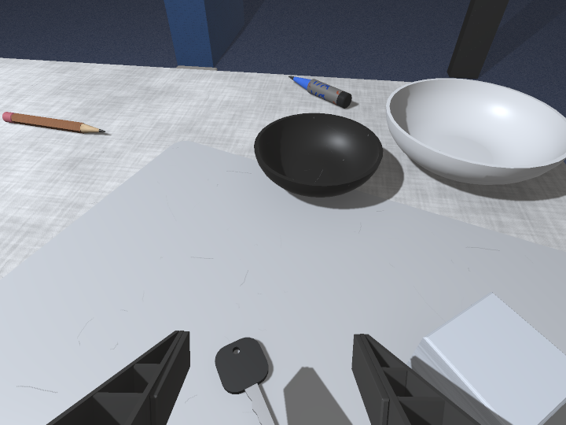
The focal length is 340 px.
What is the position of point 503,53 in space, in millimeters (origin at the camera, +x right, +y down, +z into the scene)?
(1407, -1010, 2195)

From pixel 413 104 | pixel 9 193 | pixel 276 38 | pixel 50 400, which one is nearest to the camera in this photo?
pixel 50 400

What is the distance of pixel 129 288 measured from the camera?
21.8 cm

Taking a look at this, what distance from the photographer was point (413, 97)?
1.119ft

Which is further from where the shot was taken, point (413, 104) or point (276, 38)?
point (276, 38)

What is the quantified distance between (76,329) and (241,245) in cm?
11.0

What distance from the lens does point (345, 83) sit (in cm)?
43.1

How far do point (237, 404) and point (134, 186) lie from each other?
196 millimetres

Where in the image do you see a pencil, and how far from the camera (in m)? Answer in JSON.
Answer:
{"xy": [49, 123], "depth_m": 0.347}

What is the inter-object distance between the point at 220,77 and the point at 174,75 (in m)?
0.060

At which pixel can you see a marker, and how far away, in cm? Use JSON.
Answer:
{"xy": [325, 91], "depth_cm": 38.7}

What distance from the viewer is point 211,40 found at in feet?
6.440

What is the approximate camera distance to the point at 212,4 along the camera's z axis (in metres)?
1.919

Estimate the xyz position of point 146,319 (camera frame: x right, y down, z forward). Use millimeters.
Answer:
(-80, 63, 203)

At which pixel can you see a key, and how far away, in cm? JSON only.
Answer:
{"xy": [244, 373], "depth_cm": 17.8}

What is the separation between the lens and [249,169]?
12.03 inches

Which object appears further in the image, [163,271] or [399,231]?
[399,231]

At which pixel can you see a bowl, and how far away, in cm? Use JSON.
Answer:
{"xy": [317, 153], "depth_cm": 31.6}

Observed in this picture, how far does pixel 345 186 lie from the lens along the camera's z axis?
0.246 metres

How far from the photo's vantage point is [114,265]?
23.1cm

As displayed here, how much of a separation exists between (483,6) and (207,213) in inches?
79.90

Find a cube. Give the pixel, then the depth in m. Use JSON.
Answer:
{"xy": [494, 365], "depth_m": 0.139}
